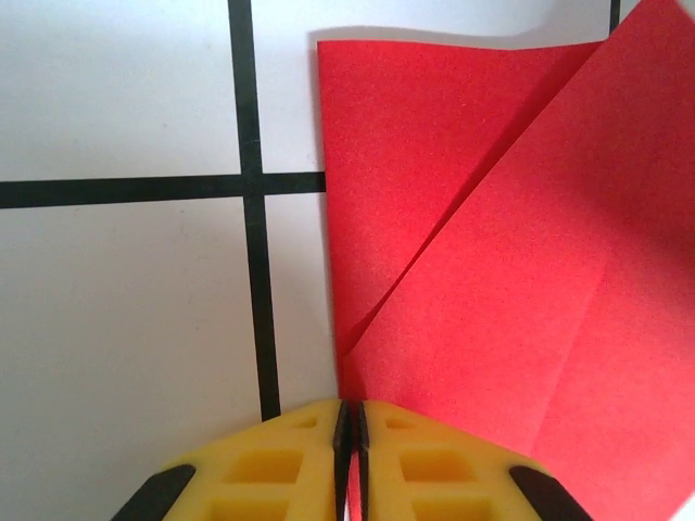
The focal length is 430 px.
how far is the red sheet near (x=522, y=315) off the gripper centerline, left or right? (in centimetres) Right 4.3 centimetres
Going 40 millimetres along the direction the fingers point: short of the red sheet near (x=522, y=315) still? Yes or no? No
